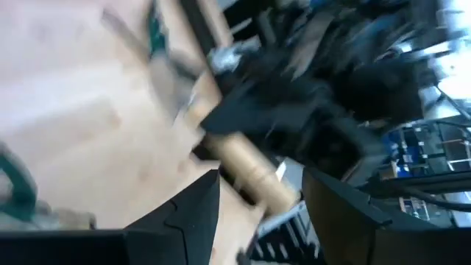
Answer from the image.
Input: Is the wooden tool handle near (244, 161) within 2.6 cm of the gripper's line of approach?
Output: Yes
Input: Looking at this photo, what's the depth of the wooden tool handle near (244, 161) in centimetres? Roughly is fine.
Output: It's about 15 cm away.
